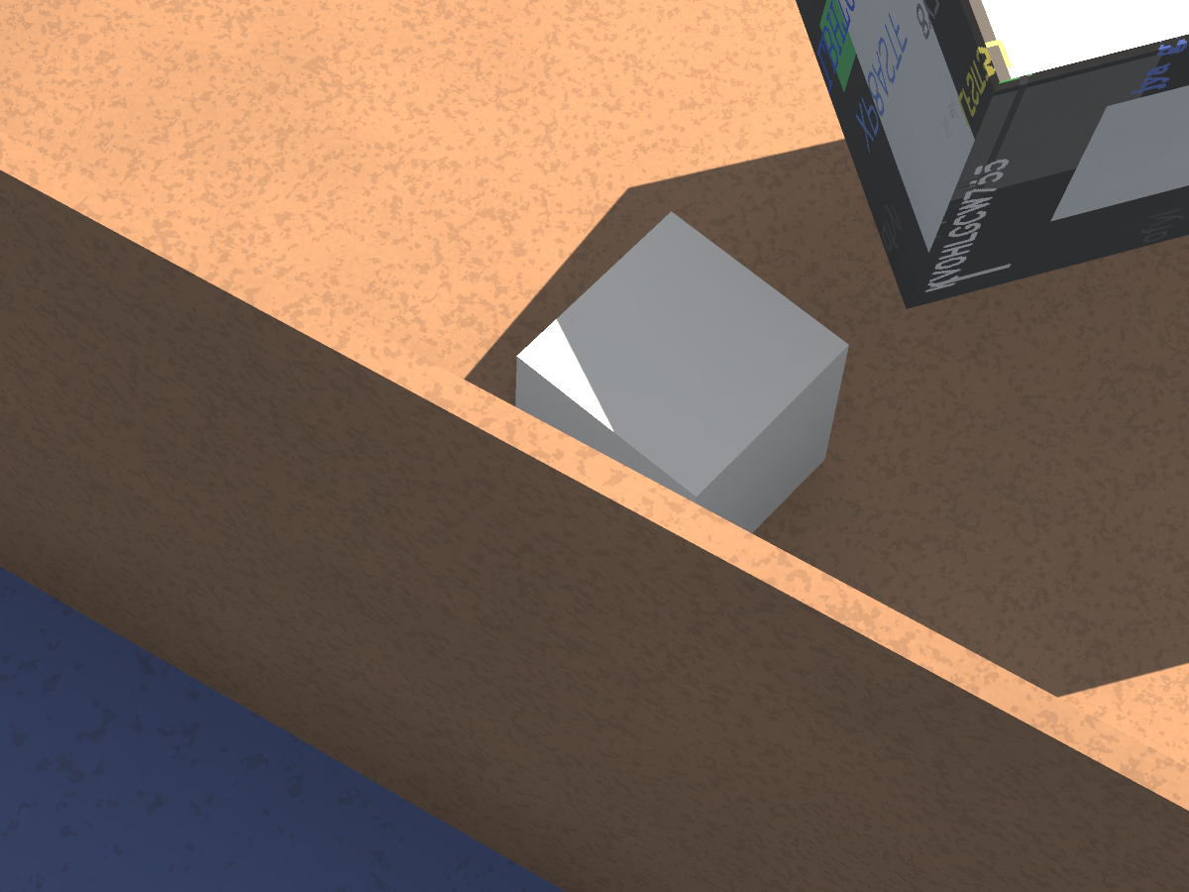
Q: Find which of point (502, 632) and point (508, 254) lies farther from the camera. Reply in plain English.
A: I think point (508, 254).
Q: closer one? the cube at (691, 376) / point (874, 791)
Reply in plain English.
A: It's point (874, 791).
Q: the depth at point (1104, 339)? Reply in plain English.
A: Roughly 480 mm.
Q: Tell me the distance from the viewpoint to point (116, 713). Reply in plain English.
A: 446 mm.
